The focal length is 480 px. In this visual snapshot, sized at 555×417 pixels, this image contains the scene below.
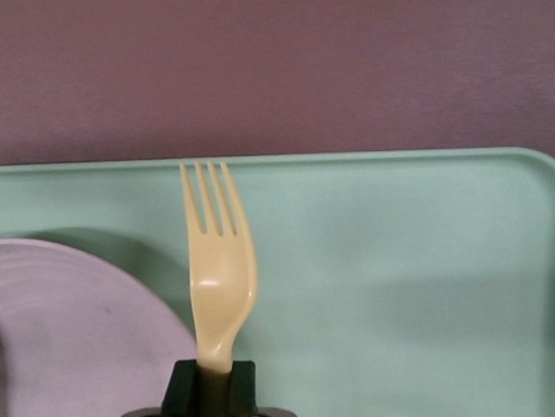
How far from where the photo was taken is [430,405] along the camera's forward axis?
245 mm

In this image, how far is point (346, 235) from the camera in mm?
234

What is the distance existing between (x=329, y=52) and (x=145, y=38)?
8.8cm

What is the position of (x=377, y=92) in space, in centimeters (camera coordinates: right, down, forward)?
(4.6, -5.4, 22.5)

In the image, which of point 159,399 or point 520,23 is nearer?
point 520,23

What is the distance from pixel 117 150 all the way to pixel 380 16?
141mm

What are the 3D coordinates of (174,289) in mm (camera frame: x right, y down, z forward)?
(-53, 42, 241)

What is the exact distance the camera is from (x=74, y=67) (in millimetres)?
229

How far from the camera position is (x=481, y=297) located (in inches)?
9.27

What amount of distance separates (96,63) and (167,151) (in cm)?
5.6

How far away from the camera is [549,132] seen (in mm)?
225

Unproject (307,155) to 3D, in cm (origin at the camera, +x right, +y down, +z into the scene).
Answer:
(1.4, -2.5, 22.4)

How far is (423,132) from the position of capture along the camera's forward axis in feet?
0.744

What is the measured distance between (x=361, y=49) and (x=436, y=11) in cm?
3.6

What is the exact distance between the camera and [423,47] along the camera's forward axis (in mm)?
221

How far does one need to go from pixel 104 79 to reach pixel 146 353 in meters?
0.141

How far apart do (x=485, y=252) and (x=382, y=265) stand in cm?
4.9

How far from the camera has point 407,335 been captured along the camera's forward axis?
0.787ft

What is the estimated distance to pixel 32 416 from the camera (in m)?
0.251

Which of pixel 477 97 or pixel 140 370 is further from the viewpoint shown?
pixel 140 370
